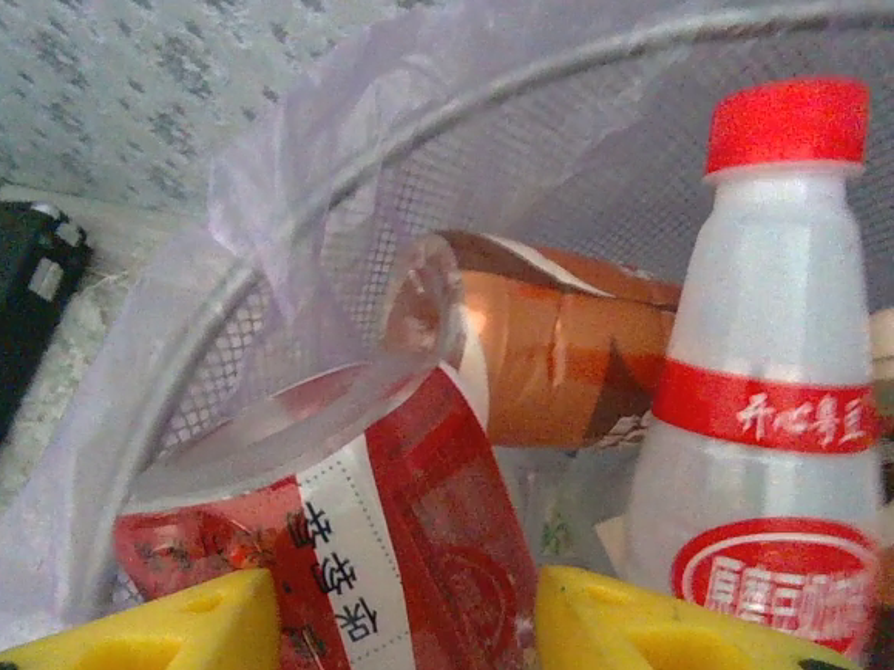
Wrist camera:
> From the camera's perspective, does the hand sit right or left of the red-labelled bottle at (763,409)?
left
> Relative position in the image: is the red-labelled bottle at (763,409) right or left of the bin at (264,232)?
right
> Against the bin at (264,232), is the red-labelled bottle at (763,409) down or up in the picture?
down
